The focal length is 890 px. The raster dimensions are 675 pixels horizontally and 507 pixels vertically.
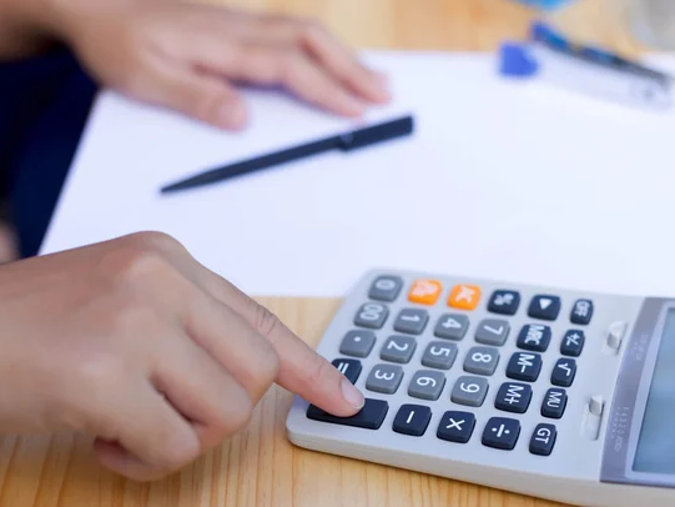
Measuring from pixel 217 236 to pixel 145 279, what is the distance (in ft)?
0.47

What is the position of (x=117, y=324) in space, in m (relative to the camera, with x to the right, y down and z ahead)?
(-0.09, 0.03, 0.36)

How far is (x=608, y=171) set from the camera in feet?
1.84

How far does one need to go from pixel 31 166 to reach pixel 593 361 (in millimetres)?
494

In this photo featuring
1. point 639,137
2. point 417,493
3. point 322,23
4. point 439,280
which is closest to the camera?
point 417,493

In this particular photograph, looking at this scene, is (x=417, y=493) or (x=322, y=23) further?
(x=322, y=23)

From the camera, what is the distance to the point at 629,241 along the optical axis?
1.65 feet

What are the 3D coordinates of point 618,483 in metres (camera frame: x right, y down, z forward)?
(0.11, 0.09, 0.34)

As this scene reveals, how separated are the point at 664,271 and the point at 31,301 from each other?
0.32 meters

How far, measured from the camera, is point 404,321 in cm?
42

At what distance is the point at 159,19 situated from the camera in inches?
26.0

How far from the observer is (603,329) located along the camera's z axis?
1.35ft

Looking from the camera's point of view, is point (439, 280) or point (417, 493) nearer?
point (417, 493)

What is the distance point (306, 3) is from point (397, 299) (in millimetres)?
405

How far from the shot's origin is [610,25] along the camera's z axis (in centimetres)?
72

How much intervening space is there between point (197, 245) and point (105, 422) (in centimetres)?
18

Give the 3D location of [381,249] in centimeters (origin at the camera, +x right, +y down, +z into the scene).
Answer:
(2, 0, 51)

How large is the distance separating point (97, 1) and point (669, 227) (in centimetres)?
44

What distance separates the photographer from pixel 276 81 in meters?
0.65

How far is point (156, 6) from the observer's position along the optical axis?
0.67 m

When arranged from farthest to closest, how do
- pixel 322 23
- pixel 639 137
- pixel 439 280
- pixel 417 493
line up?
pixel 322 23
pixel 639 137
pixel 439 280
pixel 417 493

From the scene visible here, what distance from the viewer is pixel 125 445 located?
0.35 metres

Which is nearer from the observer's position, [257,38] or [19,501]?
[19,501]
